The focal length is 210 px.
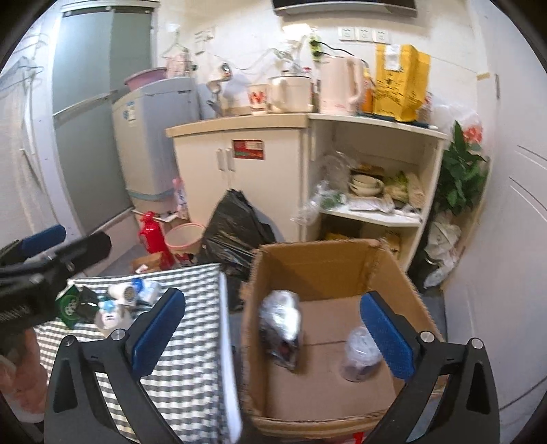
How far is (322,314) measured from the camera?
0.385 meters

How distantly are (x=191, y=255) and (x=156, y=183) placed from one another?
1.497ft

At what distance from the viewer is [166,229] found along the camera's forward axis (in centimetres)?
115.4

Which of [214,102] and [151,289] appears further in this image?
[214,102]

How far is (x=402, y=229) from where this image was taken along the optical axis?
39.21 inches

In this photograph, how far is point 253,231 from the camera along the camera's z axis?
0.826 metres

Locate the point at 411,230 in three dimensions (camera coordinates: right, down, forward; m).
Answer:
(0.625, 0.004, 0.811)

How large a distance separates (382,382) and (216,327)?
0.295 metres

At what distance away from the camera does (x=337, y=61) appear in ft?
1.804

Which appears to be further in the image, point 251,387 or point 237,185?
point 237,185

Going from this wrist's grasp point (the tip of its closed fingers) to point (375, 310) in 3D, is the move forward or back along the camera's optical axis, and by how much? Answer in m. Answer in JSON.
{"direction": "back", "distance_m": 0.038}

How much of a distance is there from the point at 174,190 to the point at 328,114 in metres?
0.935

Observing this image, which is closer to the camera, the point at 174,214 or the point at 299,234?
the point at 299,234

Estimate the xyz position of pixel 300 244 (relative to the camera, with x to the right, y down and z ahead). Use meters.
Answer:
(0.045, 0.025, 0.346)

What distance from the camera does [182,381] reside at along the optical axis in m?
0.232

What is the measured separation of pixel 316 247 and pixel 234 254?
0.582 m

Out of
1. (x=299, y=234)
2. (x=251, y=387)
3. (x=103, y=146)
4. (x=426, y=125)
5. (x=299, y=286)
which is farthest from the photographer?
(x=103, y=146)

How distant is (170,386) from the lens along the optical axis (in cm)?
22.4

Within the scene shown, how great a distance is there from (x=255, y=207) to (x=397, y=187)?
2.073 feet

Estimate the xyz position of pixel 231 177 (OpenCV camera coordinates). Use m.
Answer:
(-0.184, -0.230, 0.898)

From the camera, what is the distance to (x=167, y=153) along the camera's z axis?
3.352ft

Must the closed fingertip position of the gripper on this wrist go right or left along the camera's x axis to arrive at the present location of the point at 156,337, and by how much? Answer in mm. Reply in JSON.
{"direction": "left", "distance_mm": 52}

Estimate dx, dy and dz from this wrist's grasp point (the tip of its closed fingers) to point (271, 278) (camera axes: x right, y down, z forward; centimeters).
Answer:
(-0.5, 5.2, 24.8)

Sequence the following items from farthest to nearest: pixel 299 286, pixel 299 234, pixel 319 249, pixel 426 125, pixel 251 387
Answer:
1. pixel 299 234
2. pixel 426 125
3. pixel 299 286
4. pixel 319 249
5. pixel 251 387

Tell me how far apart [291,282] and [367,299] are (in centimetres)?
29.0

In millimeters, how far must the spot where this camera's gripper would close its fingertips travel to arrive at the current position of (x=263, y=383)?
230

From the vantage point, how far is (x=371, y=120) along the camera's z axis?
550 millimetres
